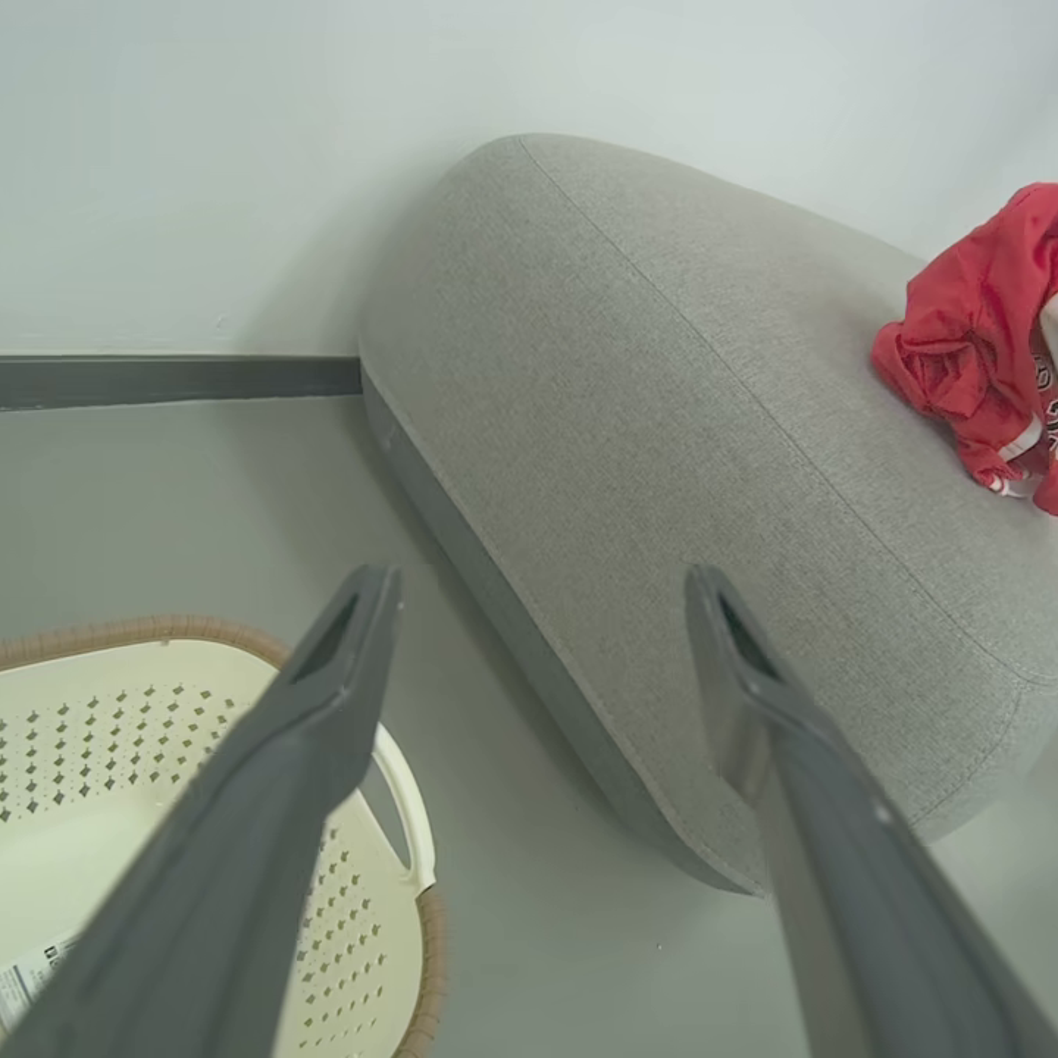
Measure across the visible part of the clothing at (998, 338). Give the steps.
Real size ≈ 16.1 cm
Opposite edges: (993, 218), (1005, 493)
Apparent size = √((1005 - 993)² + (493 - 218)²) = 275 px
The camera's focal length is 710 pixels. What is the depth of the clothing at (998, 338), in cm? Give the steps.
Distance = focal length × real size / apparent size = 710 × 16.1 / 275 = 41.6 cm
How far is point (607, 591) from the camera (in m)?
0.464
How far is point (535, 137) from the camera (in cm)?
51.0
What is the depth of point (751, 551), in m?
0.403
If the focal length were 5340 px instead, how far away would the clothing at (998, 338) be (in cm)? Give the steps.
Distance = focal length × real size / apparent size = 5340 × 16.1 / 275 = 312.6 cm
